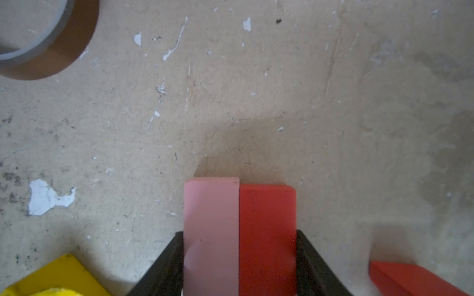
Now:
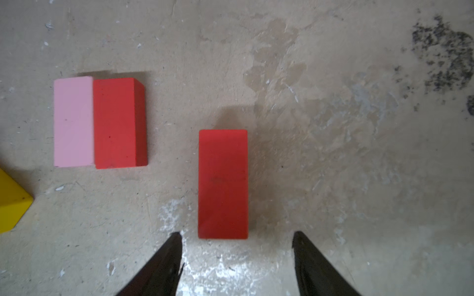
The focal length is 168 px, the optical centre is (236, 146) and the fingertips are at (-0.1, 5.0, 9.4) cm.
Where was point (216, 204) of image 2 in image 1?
out of view
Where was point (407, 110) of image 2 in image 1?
out of view
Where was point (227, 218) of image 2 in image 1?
out of view
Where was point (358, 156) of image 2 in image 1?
out of view
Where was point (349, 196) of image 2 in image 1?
out of view
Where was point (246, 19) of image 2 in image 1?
[422, 108]
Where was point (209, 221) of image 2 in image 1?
out of view
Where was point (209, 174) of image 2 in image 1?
out of view
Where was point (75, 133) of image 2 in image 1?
[214, 262]
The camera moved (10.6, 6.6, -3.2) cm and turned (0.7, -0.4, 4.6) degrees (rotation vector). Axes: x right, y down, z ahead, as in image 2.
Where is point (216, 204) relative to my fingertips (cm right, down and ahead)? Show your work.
Same point in image 1: out of view, so can't triangulate
Depth by eye ~ 9.9 cm
Right of the camera ~ -1.2 cm
Down from the camera ~ 3.2 cm
Offset = (right, down, depth) - fingertips = (-1.2, 3.2, 9.9) - (-0.1, 5.0, 9.4) = (-1.1, -1.8, 0.5) cm
If I closed now, would that point be between the fingertips? maybe
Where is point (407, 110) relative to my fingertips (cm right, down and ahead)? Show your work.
Same point in image 1: out of view, so can't triangulate
Depth by eye ~ 12.8 cm
Right of the camera = (x - centre x) * depth / focal length = (407 - 236) * 12.8 / 168 = 13.0 cm
Down from the camera = (y - centre y) * depth / focal length = (110 - 146) * 12.8 / 168 = -2.7 cm
Offset = (right, down, depth) - fingertips = (13.0, -2.7, 12.8) - (-0.1, 5.0, 9.4) = (13.1, -7.7, 3.4) cm
If I closed now, would that point be between the fingertips? no
